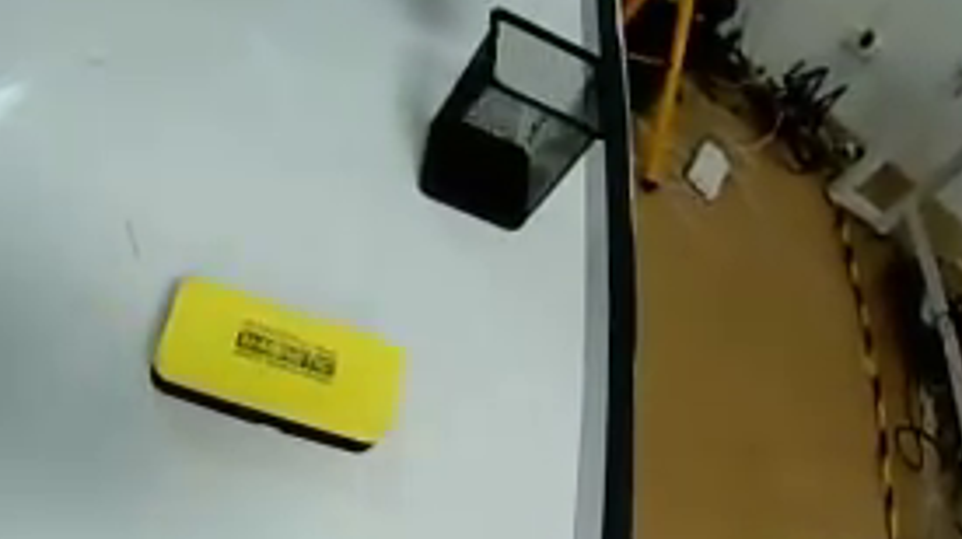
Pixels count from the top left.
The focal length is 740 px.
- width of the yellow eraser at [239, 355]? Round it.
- roughly 5 centimetres
